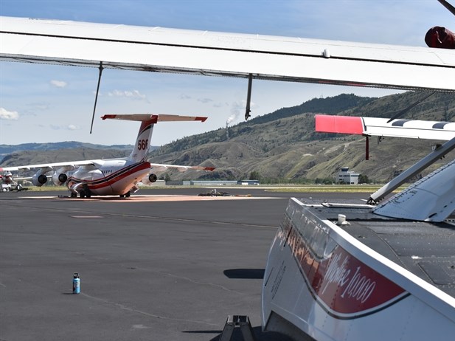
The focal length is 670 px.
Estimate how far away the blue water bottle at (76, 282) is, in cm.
1240.6
